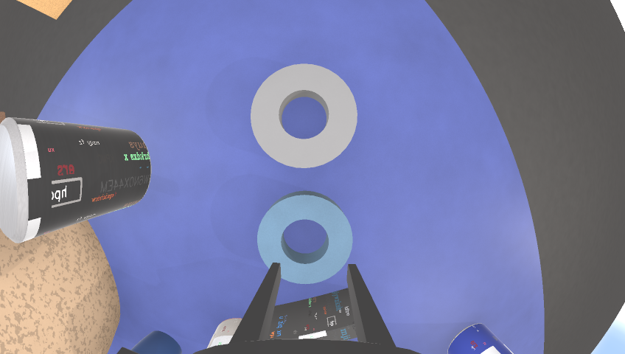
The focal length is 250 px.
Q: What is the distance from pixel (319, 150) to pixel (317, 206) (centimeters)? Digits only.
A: 4
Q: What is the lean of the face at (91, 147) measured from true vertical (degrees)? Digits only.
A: 0
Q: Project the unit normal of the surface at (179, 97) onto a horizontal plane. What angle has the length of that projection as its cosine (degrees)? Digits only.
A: 90
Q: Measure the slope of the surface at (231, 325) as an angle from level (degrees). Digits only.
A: 90
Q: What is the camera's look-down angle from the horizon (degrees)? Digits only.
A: 85
